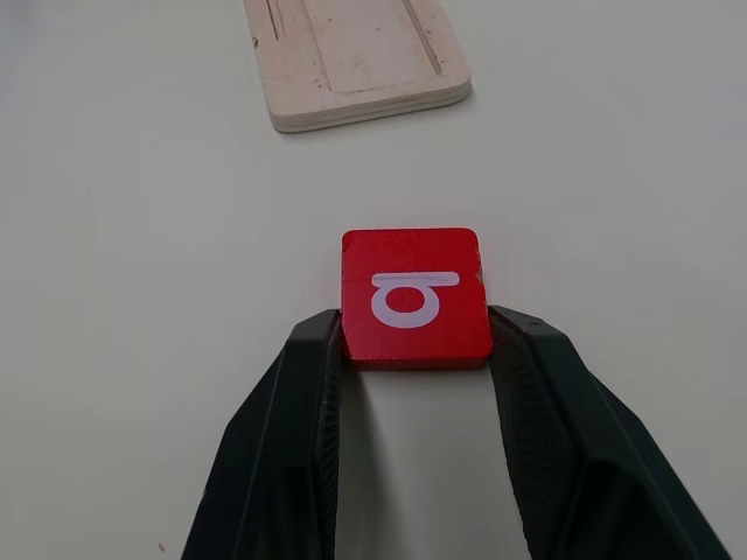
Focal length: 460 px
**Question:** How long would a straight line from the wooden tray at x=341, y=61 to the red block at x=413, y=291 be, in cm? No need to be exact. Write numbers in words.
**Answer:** nine centimetres

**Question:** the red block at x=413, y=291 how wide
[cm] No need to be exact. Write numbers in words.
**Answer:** three centimetres

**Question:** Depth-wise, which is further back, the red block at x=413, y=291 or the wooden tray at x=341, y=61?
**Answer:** the wooden tray

